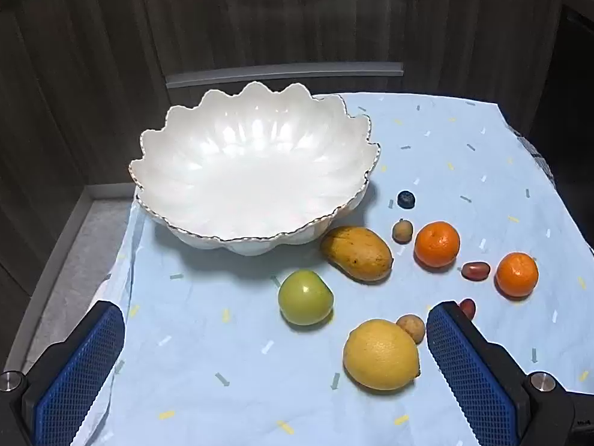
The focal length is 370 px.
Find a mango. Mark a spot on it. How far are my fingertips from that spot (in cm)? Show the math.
Where the fingertips would meet: at (275, 296), depth ≈ 13.1 cm
Mango: at (356, 251), depth ≈ 34.0 cm
Forward = object depth - fingertip depth = 34.0 - 13.1 = 20.9 cm
Right of the fingertips ≈ 7.6 cm
Down from the fingertips ≈ 1.4 cm
Straight-line distance = sqrt(forward^2 + right^2 + down^2) = sqrt(20.9^2 + 7.6^2 + 1.4^2) = 22.3 cm
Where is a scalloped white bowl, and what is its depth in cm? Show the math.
Position in the image: (159, 165)
Opposite edges: (137, 196), (371, 138)
Size in pixels = sqrt((371 - 137)^2 + (196 - 138)^2) = 241 px
Physical size ≈ 27.1 cm
Distance from the camera = focal length * physical size / size in pixels = 370 * 27.1 / 241 = 41.6 cm
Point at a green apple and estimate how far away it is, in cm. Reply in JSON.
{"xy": [305, 297], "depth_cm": 29.9}
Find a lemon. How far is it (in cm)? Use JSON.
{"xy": [380, 354], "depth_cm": 24.7}
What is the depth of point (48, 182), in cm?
92.3
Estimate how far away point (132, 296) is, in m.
0.35
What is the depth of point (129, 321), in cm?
33.1
